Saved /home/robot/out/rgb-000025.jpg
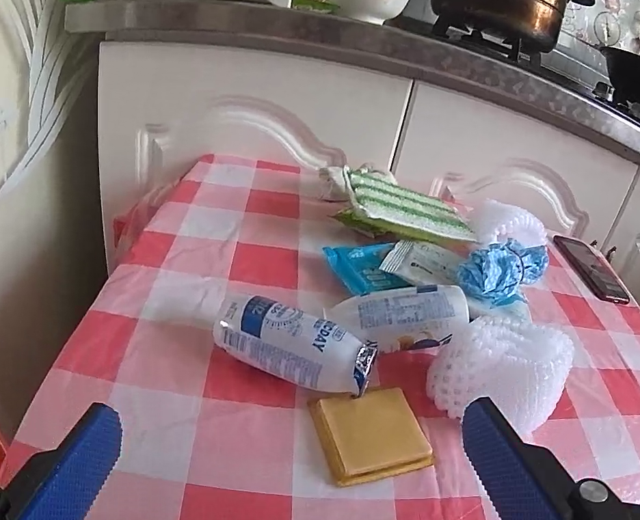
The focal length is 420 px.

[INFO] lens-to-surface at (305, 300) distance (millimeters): 326
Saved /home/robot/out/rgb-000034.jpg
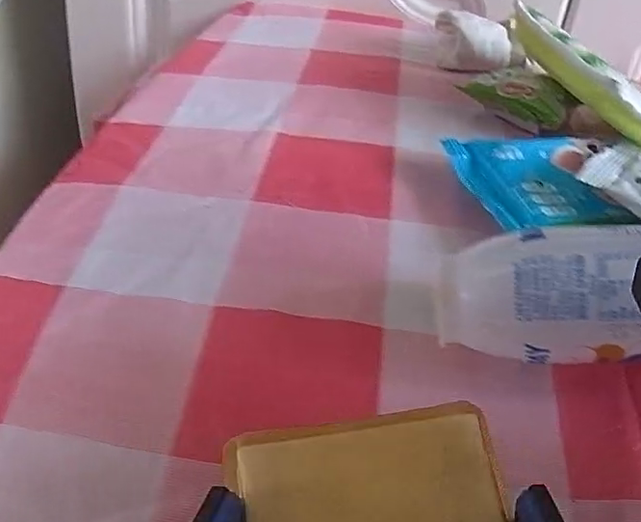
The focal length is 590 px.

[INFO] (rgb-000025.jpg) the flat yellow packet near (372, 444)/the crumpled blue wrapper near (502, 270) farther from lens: crumpled blue wrapper
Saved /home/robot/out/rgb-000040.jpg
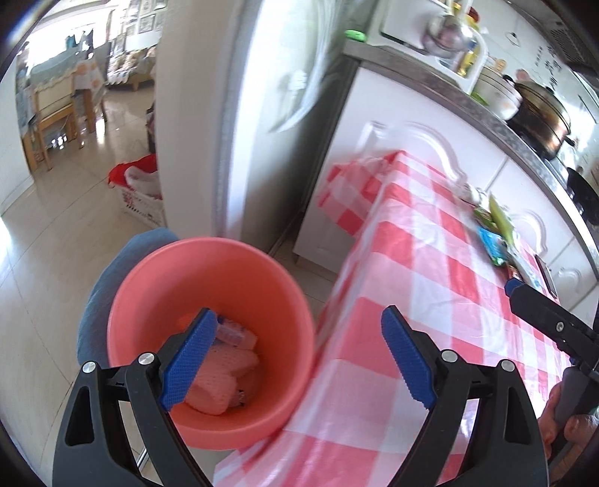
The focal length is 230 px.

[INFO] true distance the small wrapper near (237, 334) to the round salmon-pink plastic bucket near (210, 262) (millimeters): 150
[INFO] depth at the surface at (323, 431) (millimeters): 107
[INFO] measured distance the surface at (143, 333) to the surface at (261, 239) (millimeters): 518
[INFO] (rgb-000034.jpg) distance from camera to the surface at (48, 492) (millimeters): 140
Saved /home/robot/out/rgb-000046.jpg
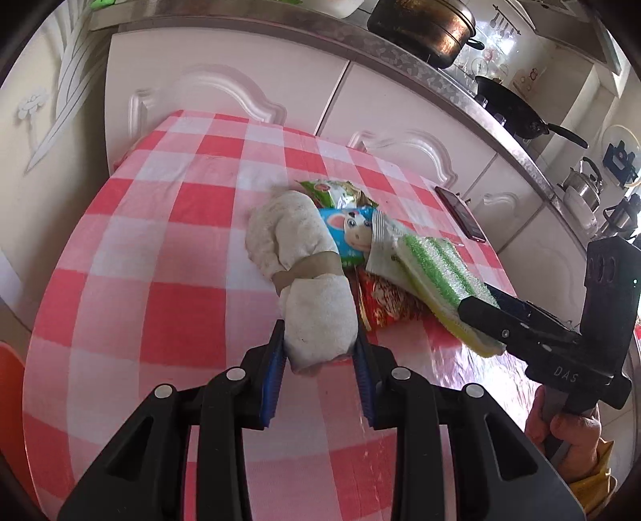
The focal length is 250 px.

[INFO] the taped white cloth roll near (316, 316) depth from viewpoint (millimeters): 99
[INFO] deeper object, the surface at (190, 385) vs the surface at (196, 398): surface at (190, 385)
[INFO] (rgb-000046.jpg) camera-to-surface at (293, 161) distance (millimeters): 295
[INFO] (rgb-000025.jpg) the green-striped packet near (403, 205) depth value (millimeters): 387
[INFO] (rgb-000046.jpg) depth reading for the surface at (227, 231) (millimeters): 191
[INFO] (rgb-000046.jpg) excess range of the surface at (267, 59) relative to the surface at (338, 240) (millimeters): 55
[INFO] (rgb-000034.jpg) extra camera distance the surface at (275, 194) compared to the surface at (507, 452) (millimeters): 84
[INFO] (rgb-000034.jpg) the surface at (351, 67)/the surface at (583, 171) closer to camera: surface at (583, 171)
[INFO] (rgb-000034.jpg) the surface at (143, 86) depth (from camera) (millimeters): 316
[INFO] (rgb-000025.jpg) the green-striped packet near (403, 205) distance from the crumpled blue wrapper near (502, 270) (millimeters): 118
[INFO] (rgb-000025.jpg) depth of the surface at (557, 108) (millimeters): 470
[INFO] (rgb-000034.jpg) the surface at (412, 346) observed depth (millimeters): 186
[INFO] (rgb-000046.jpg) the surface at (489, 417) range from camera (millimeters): 50
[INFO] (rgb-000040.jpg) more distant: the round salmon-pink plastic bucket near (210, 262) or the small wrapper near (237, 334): small wrapper
